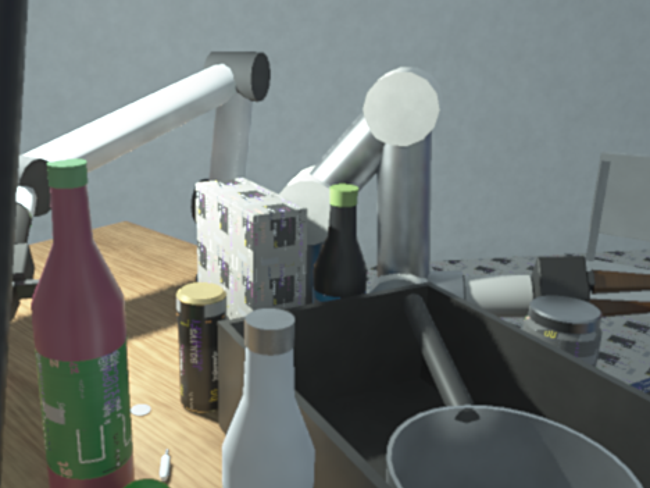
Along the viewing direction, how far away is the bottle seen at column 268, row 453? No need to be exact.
About 0.41 meters.
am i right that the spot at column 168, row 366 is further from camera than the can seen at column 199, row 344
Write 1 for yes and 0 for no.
1
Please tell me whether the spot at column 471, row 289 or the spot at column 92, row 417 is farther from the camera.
The spot at column 471, row 289 is the more distant one.
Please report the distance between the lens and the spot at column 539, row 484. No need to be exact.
That's 0.58 meters.
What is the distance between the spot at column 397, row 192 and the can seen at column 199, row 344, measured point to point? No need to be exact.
Best guess: 0.29 meters.
